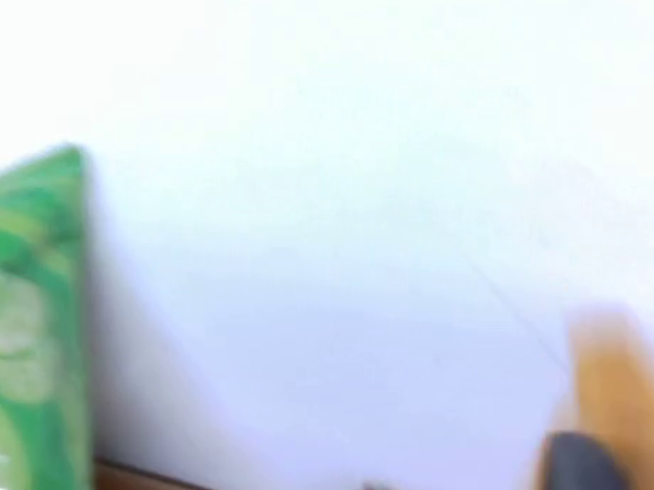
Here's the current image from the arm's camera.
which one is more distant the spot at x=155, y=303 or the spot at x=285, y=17 The spot at x=155, y=303.
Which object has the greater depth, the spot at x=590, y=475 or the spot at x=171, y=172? The spot at x=171, y=172.
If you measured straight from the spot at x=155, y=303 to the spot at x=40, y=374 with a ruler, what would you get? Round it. 0.06 meters.
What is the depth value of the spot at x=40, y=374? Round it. 0.31 meters.
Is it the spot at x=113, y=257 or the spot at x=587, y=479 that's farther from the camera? The spot at x=113, y=257.
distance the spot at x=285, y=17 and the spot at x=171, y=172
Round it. 0.08 meters.
